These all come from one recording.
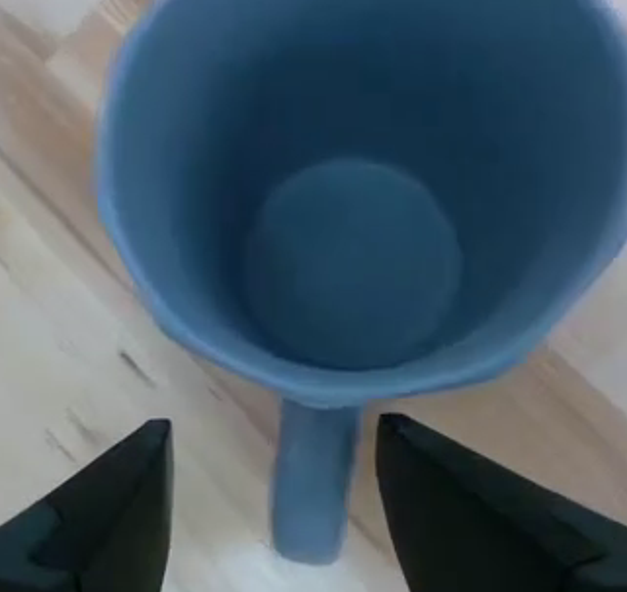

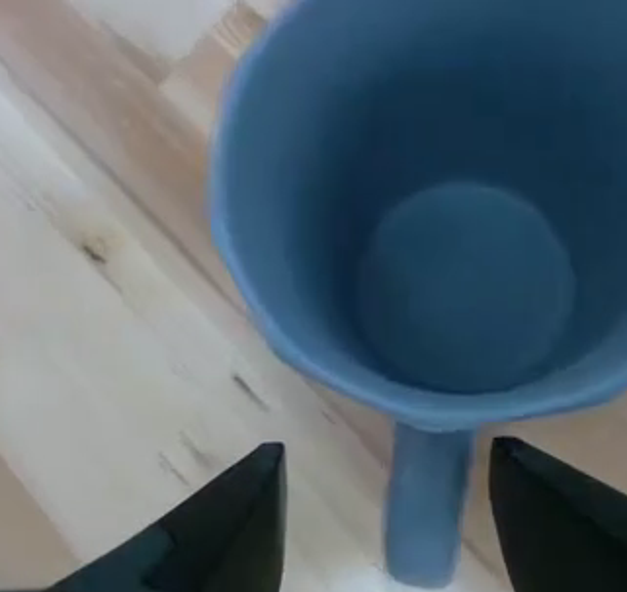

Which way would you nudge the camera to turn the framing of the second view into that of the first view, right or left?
Right

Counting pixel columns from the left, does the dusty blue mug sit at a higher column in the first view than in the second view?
No

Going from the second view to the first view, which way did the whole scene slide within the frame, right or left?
Left

